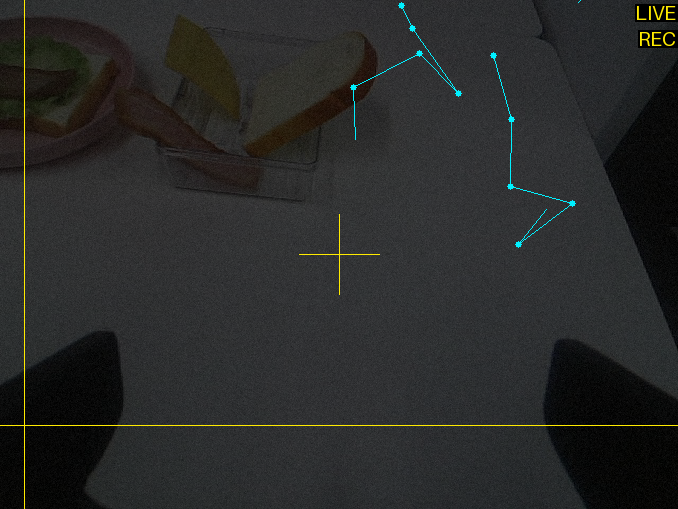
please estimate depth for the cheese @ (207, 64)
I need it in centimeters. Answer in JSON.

{"estimate_cm": 50}

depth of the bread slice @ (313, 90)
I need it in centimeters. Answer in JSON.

{"estimate_cm": 45}

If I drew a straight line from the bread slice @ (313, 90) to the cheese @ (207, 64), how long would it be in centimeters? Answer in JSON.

{"estimate_cm": 12}

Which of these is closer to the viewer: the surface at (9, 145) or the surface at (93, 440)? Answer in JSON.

{"estimate": "surface at (93, 440)"}

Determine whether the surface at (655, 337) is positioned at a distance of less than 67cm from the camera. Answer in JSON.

{"estimate": true}

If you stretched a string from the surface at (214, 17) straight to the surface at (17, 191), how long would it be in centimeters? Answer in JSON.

{"estimate_cm": 31}

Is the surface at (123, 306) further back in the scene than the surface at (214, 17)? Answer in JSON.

{"estimate": false}

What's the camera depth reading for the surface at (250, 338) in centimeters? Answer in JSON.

{"estimate_cm": 37}

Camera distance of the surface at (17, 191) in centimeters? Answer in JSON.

{"estimate_cm": 44}

